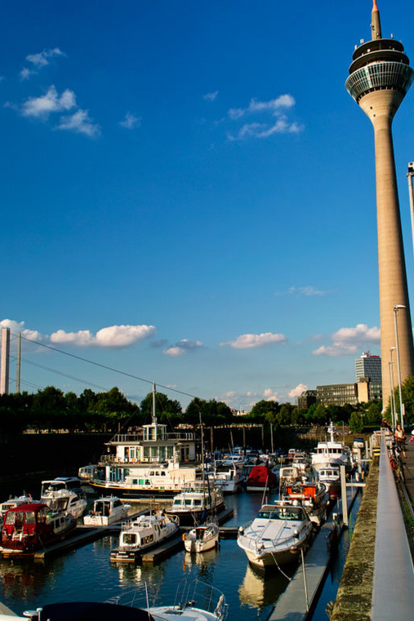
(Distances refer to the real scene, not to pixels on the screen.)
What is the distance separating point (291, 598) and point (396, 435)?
19817mm

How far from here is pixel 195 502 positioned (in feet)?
140

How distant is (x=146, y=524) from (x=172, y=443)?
2788 centimetres

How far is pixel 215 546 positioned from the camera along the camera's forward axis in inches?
1276

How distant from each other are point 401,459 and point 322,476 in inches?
848

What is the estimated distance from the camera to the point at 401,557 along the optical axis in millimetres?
7899

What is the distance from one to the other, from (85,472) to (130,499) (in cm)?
1822

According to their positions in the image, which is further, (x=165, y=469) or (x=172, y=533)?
(x=165, y=469)

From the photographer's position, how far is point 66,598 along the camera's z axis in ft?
81.9

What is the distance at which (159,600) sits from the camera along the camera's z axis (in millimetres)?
23509

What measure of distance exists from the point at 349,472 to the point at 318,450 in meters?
6.99

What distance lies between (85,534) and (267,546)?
53.3 feet

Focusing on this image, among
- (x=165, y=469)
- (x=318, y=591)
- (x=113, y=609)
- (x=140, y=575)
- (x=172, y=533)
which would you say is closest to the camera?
(x=113, y=609)

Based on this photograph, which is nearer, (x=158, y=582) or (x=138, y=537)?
(x=158, y=582)

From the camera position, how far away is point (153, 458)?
59778mm

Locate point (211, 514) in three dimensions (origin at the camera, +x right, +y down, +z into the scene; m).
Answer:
(0.38, 15.79, 42.36)

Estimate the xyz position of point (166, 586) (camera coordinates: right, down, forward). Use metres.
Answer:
(-1.92, 13.04, 25.86)

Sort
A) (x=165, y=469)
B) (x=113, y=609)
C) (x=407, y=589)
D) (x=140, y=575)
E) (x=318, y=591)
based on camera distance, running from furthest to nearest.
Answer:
(x=165, y=469) > (x=140, y=575) > (x=318, y=591) > (x=113, y=609) > (x=407, y=589)

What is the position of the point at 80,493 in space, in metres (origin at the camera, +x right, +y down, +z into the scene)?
(-13.60, 19.76, 59.24)

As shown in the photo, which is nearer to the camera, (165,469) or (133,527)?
(133,527)

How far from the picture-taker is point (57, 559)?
106 ft

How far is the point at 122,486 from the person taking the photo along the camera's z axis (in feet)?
186

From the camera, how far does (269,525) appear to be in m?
28.9
